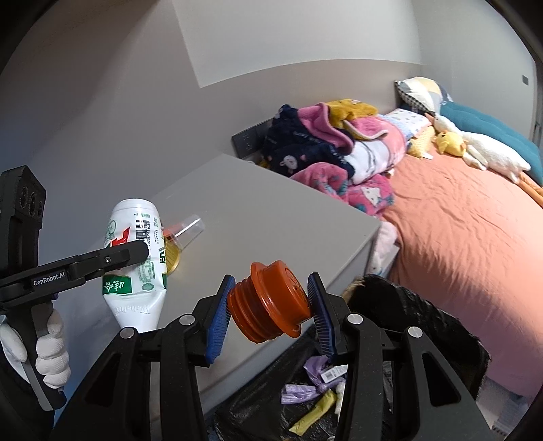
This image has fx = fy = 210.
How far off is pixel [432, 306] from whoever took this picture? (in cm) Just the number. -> 25.6
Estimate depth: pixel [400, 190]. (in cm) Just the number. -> 71.1
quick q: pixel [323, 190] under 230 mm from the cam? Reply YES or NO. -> NO
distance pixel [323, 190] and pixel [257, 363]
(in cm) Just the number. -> 36.3
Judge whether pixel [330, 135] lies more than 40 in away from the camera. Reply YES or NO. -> NO
